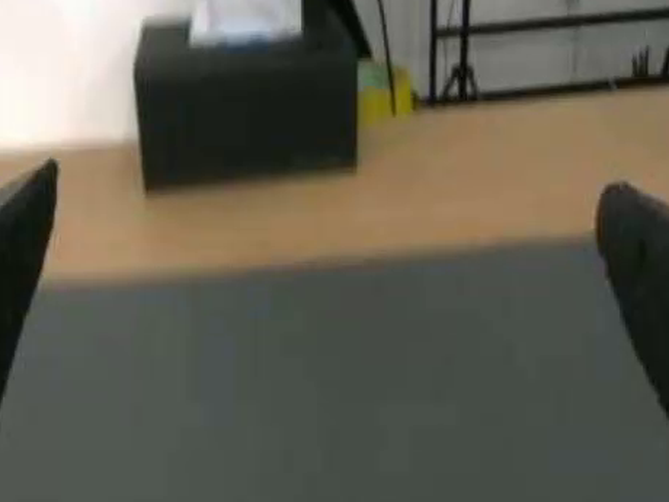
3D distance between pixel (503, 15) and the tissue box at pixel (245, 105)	2625 mm
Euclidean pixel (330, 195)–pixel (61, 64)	312 mm
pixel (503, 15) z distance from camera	3044 mm
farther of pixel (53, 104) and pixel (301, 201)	Pixel (53, 104)
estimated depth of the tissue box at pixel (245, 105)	629 mm
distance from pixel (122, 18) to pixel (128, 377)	369 mm
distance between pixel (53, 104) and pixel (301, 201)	300 mm
